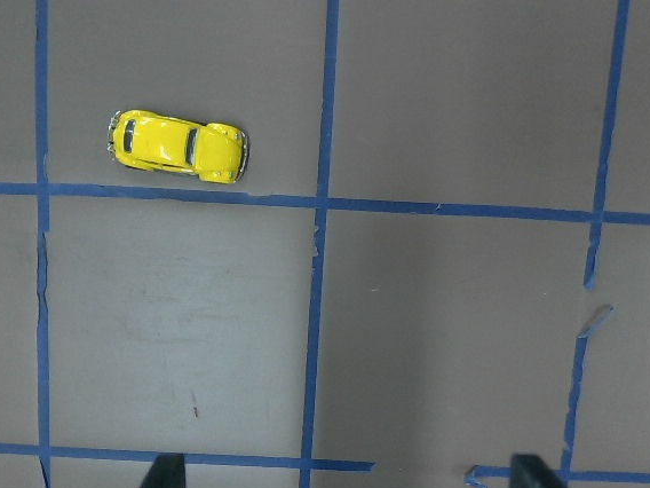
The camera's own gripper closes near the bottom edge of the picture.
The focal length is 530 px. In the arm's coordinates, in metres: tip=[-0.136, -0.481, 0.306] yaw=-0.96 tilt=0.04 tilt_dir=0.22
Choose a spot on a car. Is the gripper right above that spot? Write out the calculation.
Car: pixel (147, 140)
Going straight down, the gripper lands at: (313, 313)
Error right in the image: about -0.130 m
Error up in the image: about 0.146 m
Image right, in the arm's axes = (cos(yaw), sin(yaw)) = (cos(-0.96), sin(-0.96)) = (0.574, -0.819)
Image up, in the arm's axes = (-sin(yaw), cos(yaw)) = (0.819, 0.574)
Move = error right * image right + error up * image up = -0.130 * (0.574, -0.819) + 0.146 * (0.819, 0.574) = (0.045, 0.190) m
New position = tip + move = (-0.136, -0.481) + (0.045, 0.190) = (-0.091, -0.291) m
Distance to move = sqrt(0.045^2 + 0.190^2) = 0.195 m
Lined up (within 0.02 m)? 0.195 >= 0.02, so no
